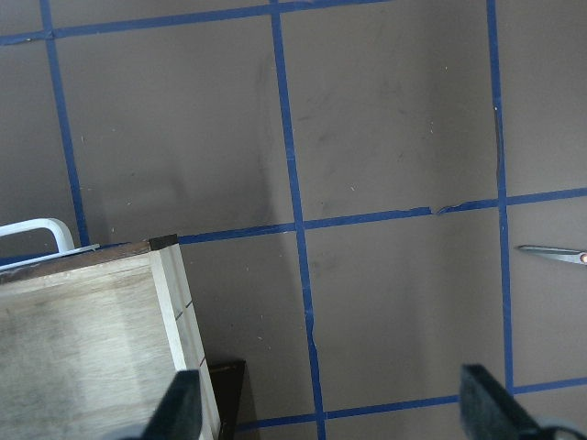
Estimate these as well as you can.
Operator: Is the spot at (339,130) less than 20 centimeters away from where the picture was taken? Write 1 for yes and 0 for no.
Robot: 0
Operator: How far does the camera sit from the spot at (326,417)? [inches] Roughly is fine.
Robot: Close to 21 inches.
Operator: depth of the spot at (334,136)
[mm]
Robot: Depth: 476 millimeters.
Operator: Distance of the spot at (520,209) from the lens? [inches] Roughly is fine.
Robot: Approximately 20 inches.
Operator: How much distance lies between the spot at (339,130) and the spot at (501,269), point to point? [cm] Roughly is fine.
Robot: Best guess: 25 centimeters.
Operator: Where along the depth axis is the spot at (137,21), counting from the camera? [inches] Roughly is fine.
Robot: Estimated at 18 inches.
